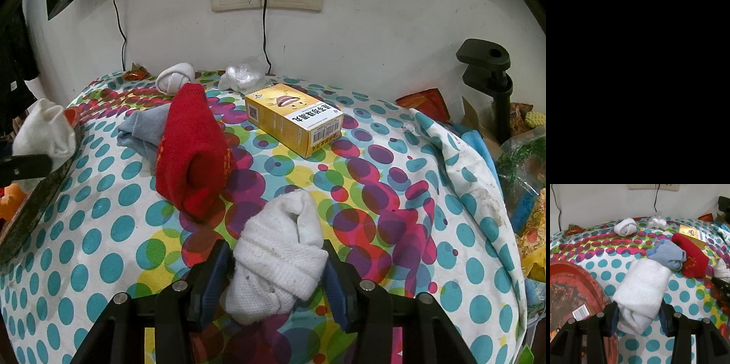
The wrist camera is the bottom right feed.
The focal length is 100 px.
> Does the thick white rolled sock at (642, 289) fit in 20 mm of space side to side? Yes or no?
No
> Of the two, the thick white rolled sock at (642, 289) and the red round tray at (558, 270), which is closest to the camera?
The thick white rolled sock
